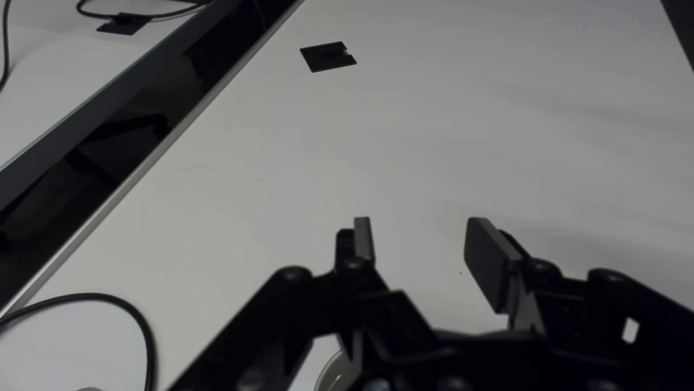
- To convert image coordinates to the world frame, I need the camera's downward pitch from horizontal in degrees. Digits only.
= 48
